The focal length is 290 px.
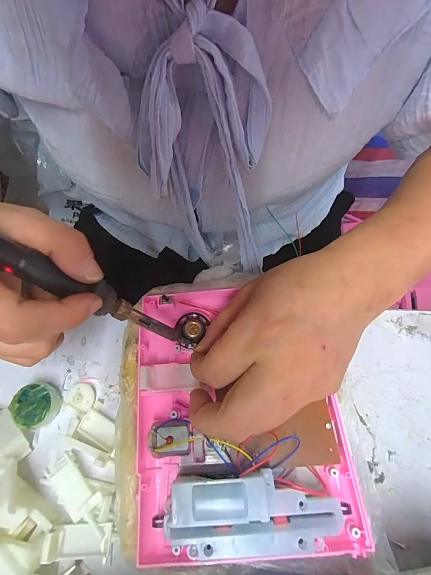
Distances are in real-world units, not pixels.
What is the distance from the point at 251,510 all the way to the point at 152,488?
0.067 metres

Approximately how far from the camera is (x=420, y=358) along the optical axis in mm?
256

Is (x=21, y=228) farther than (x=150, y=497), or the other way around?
(x=150, y=497)

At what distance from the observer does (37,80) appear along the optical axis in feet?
0.554

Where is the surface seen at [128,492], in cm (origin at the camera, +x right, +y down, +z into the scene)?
(-5.5, 12.7, 18.7)

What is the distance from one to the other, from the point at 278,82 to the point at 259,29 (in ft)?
0.096

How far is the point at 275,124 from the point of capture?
192mm

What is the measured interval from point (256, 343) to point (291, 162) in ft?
0.448

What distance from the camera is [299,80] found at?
17.3 centimetres

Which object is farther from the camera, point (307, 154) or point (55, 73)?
point (307, 154)

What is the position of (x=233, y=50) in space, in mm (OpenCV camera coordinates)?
(9, -129, 155)

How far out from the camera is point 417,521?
212 millimetres

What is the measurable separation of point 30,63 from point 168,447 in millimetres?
244

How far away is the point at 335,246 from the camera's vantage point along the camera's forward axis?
0.652ft

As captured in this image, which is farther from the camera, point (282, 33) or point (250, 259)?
point (250, 259)

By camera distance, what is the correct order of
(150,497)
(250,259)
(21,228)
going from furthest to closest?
(250,259), (150,497), (21,228)

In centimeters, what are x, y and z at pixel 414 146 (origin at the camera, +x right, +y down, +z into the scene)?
(17.5, -12.5, 26.4)

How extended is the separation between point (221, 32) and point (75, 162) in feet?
0.451

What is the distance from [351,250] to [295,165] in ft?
0.250

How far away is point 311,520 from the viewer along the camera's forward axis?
0.170 metres

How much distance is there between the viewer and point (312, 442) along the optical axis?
19.8 cm

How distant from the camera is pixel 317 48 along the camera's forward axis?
0.160m

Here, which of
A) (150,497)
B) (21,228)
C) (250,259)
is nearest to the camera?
(21,228)
